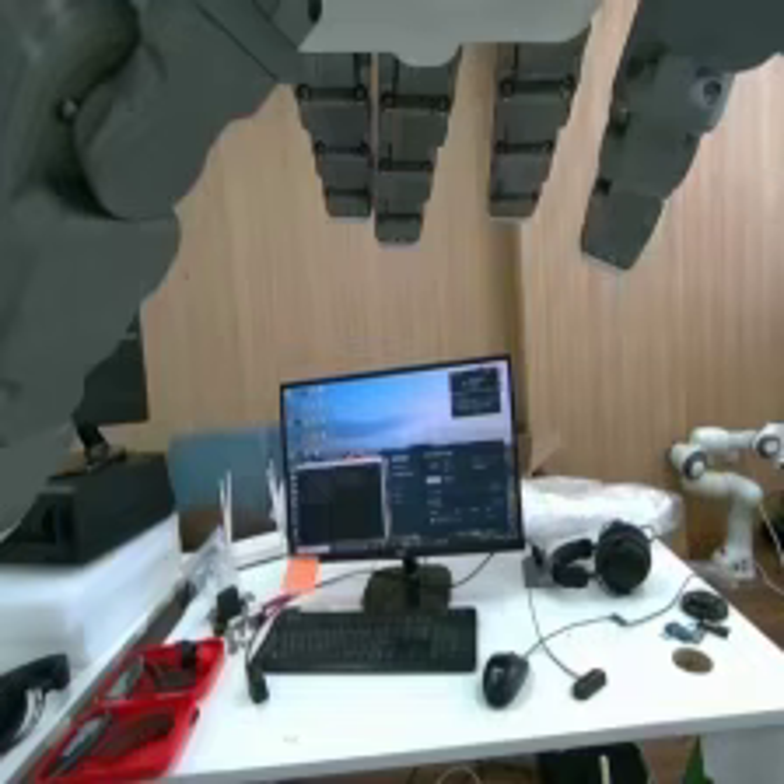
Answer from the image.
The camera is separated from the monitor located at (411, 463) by 42 inches.
